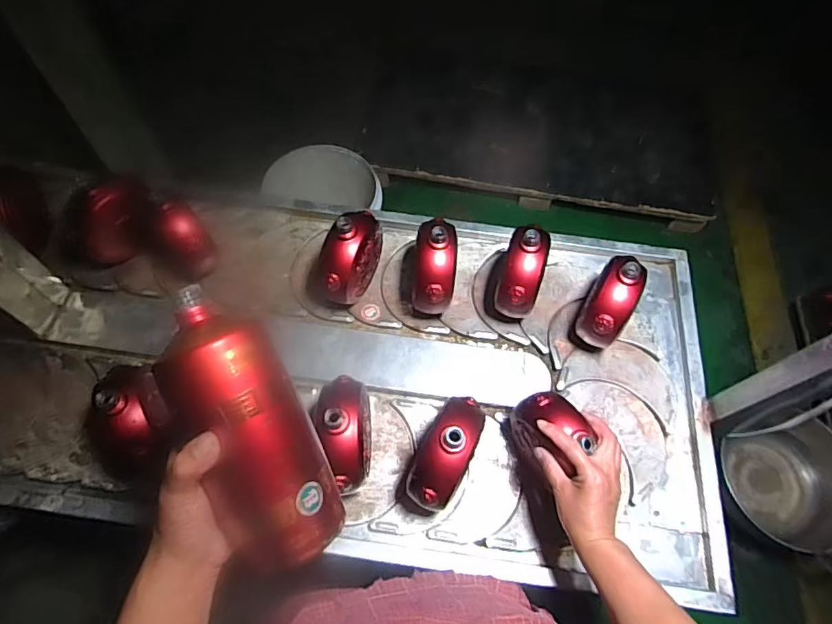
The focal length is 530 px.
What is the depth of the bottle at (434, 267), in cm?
80.8
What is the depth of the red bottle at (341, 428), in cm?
67.6
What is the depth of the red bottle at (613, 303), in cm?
79.9
